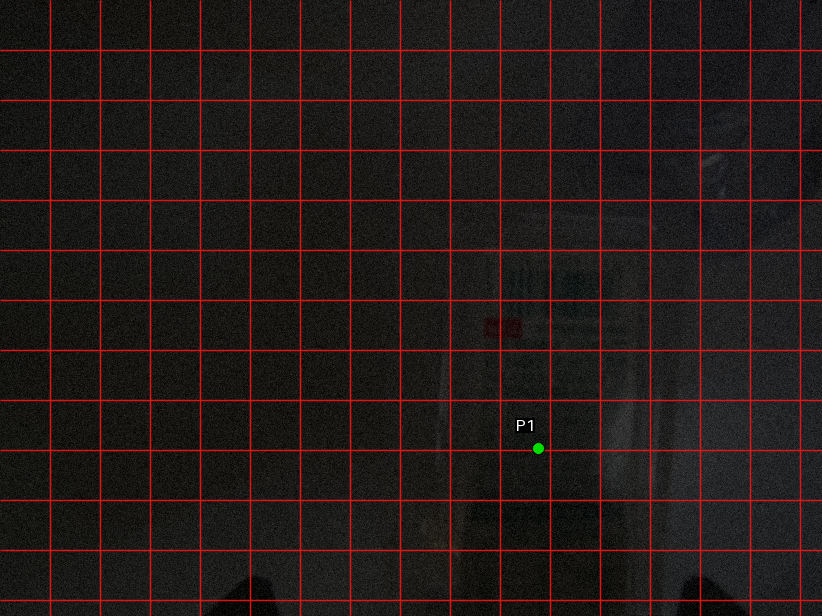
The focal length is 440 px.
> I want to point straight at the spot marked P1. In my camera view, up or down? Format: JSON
{"value": "up"}
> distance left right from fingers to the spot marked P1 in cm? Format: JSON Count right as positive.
{"right_cm": 1.0}
